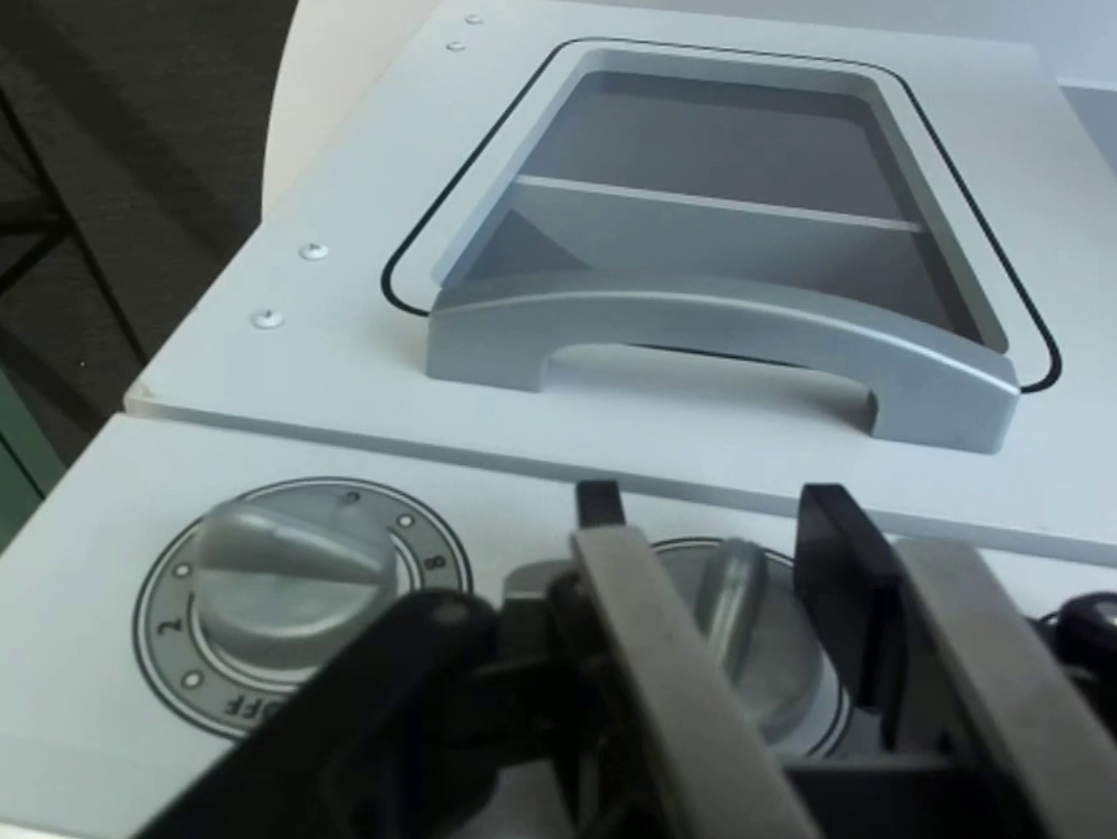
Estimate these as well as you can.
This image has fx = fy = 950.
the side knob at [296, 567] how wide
around 3.3 cm

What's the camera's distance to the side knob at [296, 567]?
around 15.8 cm

